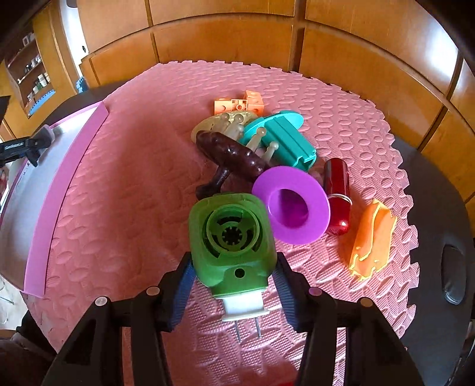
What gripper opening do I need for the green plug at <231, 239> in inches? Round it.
2 inches
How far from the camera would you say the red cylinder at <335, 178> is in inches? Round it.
5 inches
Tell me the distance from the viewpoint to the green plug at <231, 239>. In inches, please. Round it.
4 inches
